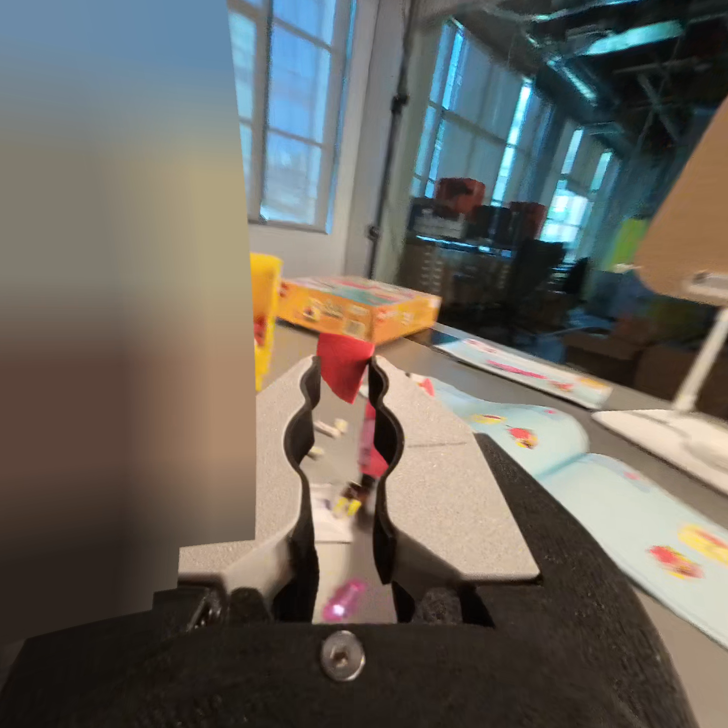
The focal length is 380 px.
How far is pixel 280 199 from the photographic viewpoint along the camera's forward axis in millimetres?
3365

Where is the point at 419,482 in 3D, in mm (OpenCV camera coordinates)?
(12, 26, 80)

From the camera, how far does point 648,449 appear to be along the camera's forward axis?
0.40m

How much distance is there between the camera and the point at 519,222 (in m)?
4.90

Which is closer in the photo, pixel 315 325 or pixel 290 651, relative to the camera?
pixel 290 651

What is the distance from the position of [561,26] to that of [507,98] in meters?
1.18

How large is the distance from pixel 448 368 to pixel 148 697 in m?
0.52

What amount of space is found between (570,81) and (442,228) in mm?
2643

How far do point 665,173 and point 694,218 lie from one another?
18.857ft

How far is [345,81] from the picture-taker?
3373 mm

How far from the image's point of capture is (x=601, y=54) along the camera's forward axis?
168.66 inches

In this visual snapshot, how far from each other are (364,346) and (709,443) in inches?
18.10

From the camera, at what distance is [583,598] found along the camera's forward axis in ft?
0.19

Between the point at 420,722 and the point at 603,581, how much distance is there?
0.129ft

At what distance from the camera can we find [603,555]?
0.07 metres

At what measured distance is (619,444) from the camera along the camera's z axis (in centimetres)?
39.9

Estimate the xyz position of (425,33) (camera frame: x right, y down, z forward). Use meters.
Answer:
(0.486, -2.694, 3.380)

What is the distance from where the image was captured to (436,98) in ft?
13.79

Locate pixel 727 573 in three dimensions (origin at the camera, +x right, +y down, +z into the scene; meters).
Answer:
(0.229, 0.134, 0.241)
